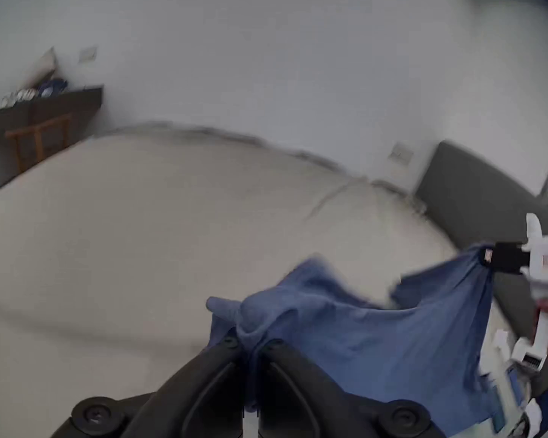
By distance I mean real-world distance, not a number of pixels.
line length point (287, 385) to point (181, 59): 54.9 inches
point (398, 162) depth from viewpoint: 50.5 inches
point (111, 177) distance from lens: 19.7 inches
